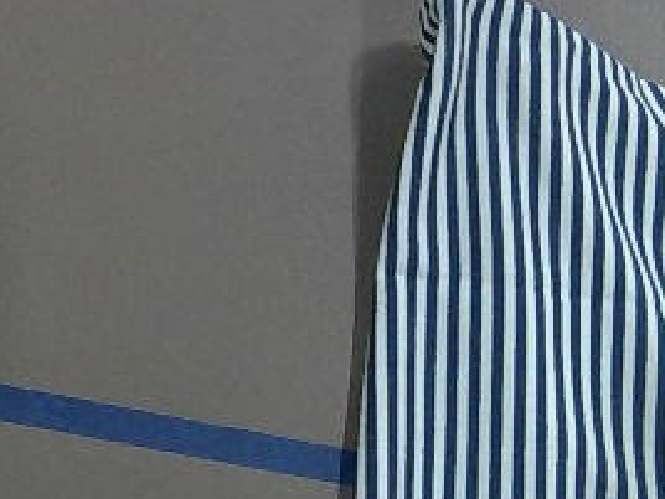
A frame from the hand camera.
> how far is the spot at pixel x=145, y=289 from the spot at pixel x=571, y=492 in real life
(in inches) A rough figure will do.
Just about 5 inches.
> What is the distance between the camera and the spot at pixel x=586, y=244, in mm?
360 millimetres, roughly.
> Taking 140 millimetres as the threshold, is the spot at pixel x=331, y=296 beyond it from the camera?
yes
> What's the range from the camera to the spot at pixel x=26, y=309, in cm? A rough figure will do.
Its depth is about 32 centimetres.
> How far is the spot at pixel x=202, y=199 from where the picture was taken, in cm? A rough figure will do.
The spot at pixel x=202, y=199 sits about 34 centimetres away.
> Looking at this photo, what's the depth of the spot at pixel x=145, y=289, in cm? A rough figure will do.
Roughly 33 centimetres.
